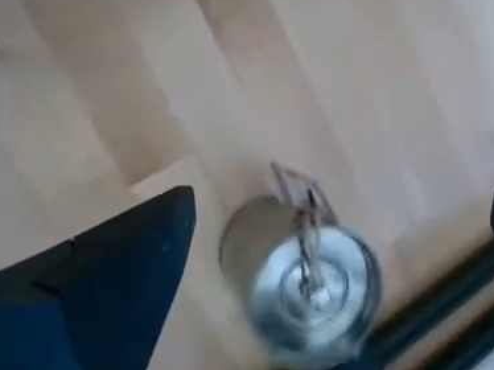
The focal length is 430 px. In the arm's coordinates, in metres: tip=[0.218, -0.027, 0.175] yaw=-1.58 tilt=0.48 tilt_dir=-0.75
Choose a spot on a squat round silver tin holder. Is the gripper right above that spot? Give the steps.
Squat round silver tin holder: pixel (300, 279)
Where the gripper would land: (230, 157)
Error right in the image ≈ 0.023 m
Error up in the image ≈ -0.058 m
Image right, in the arm's axes = (cos(yaw), sin(yaw)) = (cos(-1.58), sin(-1.58)) = (-0.009, -1.000)
Image up, in the arm's axes = (-sin(yaw), cos(yaw)) = (1.000, -0.009)
Move = error right * image right + error up * image up = 0.023 * (-0.009, -1.000) + (-0.058) * (1.000, -0.009) = (-0.058, -0.022) m
Target = tip + move = (0.218, -0.027) + (-0.058, -0.022) = (0.160, -0.049) m
Length of the move = sqrt((-0.058)^2 + (-0.022)^2) = 0.062 m
Lined up (within 0.02 m)? 0.062 >= 0.02, so no
